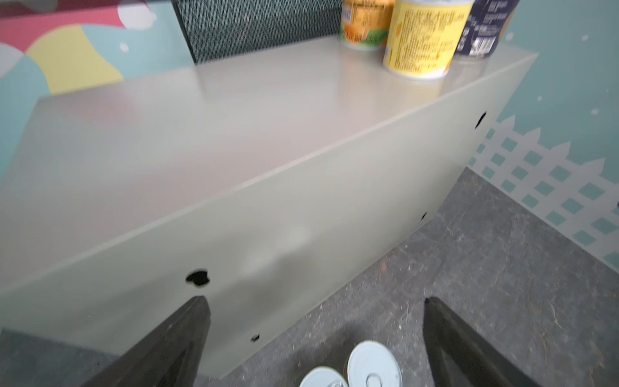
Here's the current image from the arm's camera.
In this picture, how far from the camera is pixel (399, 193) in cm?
Its depth is about 29.7 cm.
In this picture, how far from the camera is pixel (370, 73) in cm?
Its depth is about 24.2 cm.
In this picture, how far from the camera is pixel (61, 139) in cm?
Its depth is about 16.3 cm.
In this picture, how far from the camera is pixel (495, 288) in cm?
Its depth is about 43.3 cm.
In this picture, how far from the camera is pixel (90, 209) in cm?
Its depth is about 12.1 cm.
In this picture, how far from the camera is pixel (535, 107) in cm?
Its depth is about 51.7 cm.
